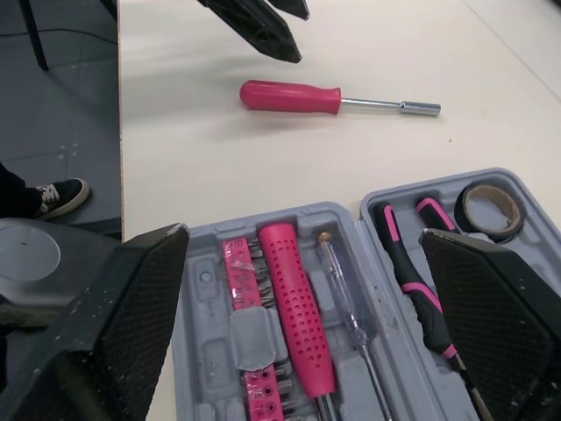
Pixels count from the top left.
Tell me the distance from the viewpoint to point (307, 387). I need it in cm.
17.7 centimeters
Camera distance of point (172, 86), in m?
0.324 meters
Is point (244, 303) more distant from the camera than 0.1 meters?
Yes
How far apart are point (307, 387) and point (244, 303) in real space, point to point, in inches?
2.2 inches
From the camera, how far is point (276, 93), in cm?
29.1 centimeters
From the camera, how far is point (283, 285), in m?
0.203 meters
